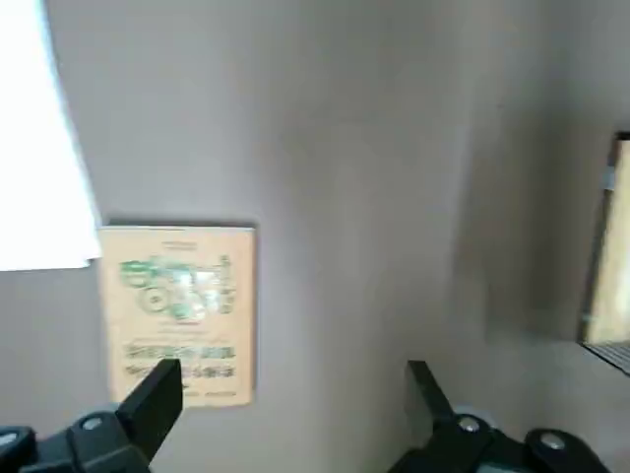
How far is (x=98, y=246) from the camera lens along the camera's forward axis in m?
0.433

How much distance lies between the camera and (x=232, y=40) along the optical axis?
398 mm

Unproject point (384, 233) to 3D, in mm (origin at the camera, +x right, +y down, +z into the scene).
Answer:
(84, -11, 474)

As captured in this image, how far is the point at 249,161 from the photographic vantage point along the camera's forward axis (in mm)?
433

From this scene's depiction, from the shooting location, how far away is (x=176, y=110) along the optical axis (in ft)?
1.343

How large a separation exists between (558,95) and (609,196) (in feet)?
0.502

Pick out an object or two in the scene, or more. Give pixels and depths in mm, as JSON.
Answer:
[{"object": "tan-brown book", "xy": [178, 315], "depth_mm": 457}]

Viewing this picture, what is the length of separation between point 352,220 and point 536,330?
319 mm

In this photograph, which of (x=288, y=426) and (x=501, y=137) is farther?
(x=288, y=426)

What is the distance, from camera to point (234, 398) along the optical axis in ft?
1.624

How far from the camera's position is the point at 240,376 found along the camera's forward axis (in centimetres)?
48.9

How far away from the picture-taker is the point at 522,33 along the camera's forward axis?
16.95 inches

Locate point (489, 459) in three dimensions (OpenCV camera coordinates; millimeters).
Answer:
(40, 50, 87)

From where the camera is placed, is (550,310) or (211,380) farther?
(550,310)

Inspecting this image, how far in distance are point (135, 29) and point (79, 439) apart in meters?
0.415

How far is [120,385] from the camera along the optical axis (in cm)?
47.5

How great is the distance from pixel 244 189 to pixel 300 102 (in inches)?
4.55

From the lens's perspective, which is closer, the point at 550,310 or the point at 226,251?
the point at 226,251
